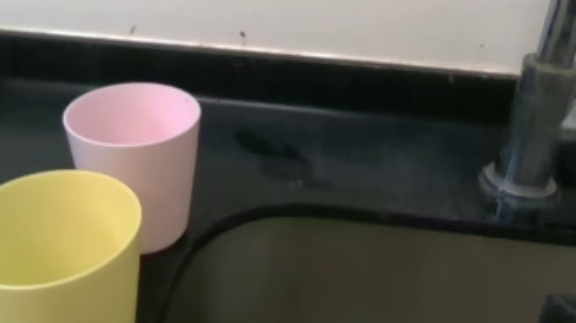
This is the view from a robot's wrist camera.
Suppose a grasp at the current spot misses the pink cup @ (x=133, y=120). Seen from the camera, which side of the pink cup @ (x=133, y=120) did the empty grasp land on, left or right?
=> Right.
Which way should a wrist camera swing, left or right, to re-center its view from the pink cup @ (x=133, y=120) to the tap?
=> Right.
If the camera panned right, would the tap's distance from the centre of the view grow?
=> No.
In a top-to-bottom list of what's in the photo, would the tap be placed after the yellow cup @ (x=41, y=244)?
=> No.
